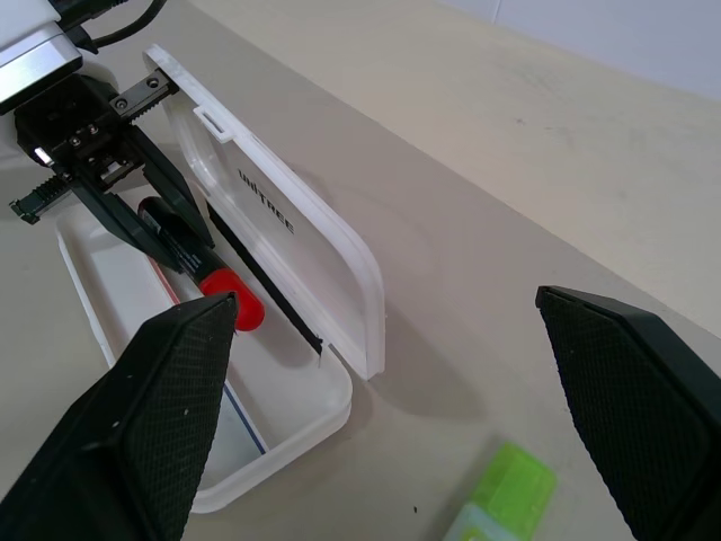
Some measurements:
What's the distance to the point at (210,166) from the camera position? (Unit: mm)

281 millimetres

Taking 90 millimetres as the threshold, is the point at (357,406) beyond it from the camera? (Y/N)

Y

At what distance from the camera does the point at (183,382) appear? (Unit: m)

0.072 metres

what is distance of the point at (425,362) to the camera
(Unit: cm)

22.9 centimetres

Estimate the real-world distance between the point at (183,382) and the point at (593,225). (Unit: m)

0.322 metres

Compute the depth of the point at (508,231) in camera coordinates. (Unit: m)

0.311 metres

